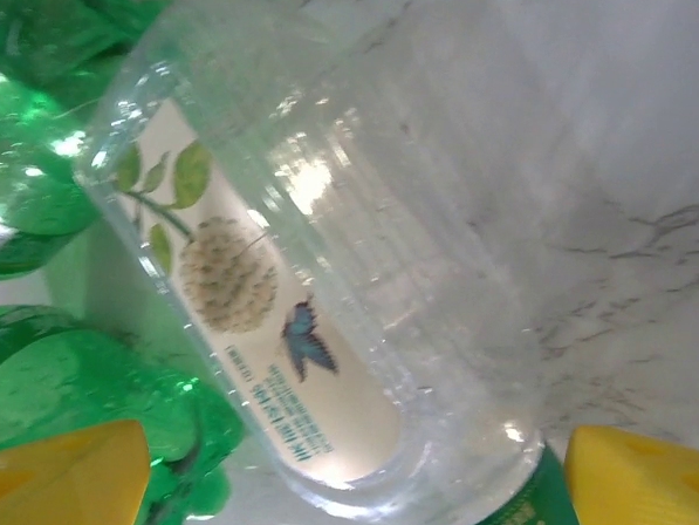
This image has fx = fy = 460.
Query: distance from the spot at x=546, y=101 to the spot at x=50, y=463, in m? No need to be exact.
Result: 0.13 metres
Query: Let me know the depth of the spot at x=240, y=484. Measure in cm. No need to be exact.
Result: 18 centimetres
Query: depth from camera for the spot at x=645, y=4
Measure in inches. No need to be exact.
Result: 4 inches
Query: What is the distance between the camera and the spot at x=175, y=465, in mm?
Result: 135 millimetres
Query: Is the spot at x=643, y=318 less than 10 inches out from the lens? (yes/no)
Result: yes
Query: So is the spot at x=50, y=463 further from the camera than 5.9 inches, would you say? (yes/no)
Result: no
